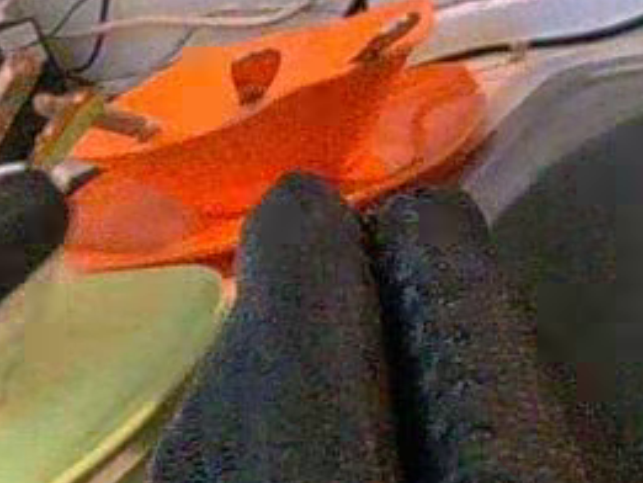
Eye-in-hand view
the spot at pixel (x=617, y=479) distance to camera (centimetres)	6.5
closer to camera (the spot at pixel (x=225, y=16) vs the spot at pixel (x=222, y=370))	spot at pixel (x=222, y=370)
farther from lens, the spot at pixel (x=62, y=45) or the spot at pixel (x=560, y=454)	spot at pixel (x=62, y=45)
